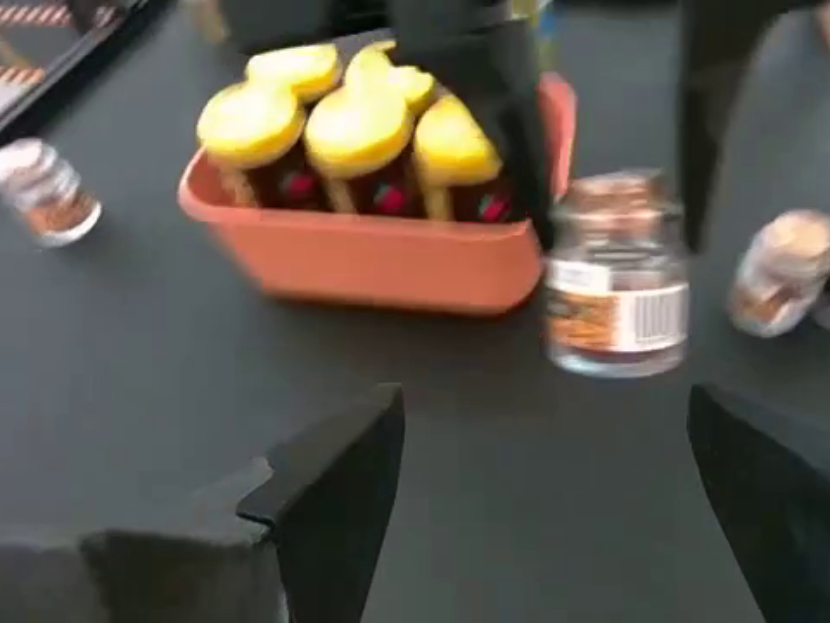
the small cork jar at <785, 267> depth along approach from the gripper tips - 17.8 cm
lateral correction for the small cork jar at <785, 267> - right
